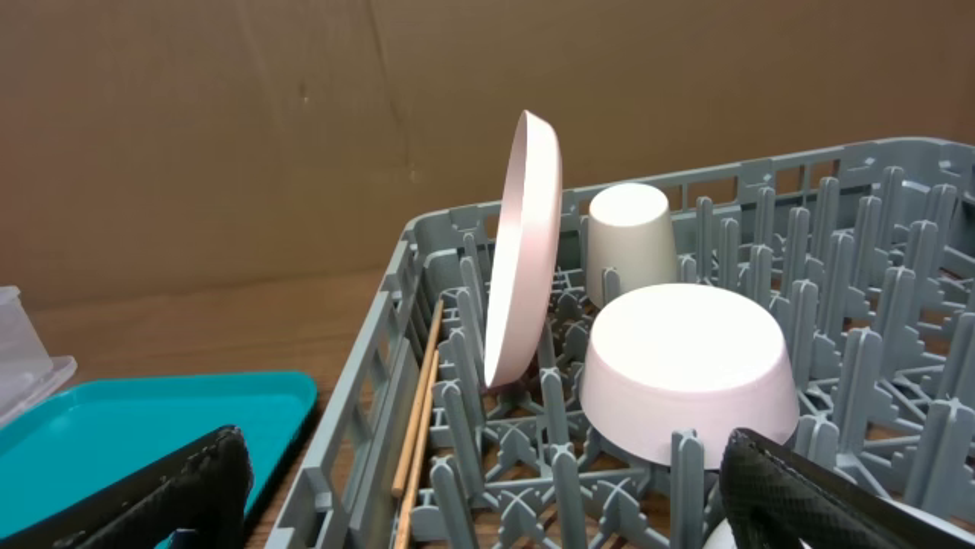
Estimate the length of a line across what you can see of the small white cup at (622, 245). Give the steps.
True span: about 6.3 cm
Edges: (587, 245), (674, 245)
Span in pixels = 674 - 587 = 87 px
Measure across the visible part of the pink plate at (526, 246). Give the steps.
True span: about 15.1 cm
Edges: (507, 381), (543, 121)
Span in pixels = sqrt((543 - 507)^2 + (381 - 121)^2) = 262 px
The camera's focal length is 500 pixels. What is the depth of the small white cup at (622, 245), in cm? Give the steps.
Distance from the camera = focal length * true span / span in pixels = 500 * 6.3 / 87 = 36.2 cm
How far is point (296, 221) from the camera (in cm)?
64.0
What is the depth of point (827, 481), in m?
0.07
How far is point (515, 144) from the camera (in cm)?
36.5
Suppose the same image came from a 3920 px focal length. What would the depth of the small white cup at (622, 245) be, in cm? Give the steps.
Distance from the camera = focal length * true span / span in pixels = 3920 * 6.3 / 87 = 283.9 cm
